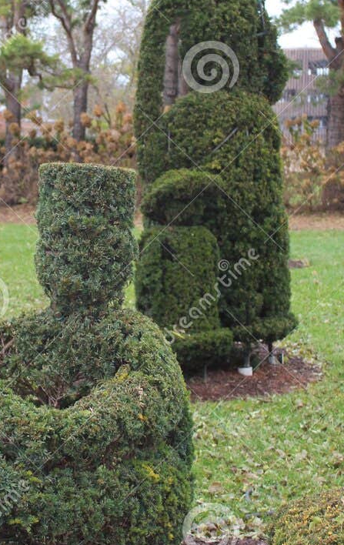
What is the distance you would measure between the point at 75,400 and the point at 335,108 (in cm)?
1846

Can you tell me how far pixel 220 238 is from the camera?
7.54 m

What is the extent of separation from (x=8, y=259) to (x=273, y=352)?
735cm

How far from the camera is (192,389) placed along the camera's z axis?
755 cm

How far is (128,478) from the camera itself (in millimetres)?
3759

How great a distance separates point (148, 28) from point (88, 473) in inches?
183

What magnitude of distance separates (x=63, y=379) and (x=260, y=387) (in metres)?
3.64

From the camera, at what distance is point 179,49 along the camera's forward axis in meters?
7.58

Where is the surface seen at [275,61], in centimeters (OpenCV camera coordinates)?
(80, -163, 774)

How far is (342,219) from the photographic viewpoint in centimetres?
2086

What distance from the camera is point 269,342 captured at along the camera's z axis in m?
7.92

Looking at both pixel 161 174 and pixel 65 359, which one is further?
pixel 161 174

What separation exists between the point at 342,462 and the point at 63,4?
58.2ft

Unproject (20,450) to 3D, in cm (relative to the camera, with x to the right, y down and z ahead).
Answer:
(-56, 65, 369)

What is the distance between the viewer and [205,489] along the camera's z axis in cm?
558

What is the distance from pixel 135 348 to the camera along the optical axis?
13.7ft

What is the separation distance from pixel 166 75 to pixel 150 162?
2.28 feet

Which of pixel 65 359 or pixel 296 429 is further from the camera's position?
pixel 296 429

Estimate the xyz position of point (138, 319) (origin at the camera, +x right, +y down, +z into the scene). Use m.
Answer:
(-0.15, 0.20, 4.43)

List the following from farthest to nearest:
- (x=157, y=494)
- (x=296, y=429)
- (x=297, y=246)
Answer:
(x=297, y=246), (x=296, y=429), (x=157, y=494)

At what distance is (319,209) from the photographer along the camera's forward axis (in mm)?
21745

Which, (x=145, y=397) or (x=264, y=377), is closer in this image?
(x=145, y=397)

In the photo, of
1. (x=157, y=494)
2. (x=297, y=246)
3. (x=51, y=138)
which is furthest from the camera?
(x=51, y=138)
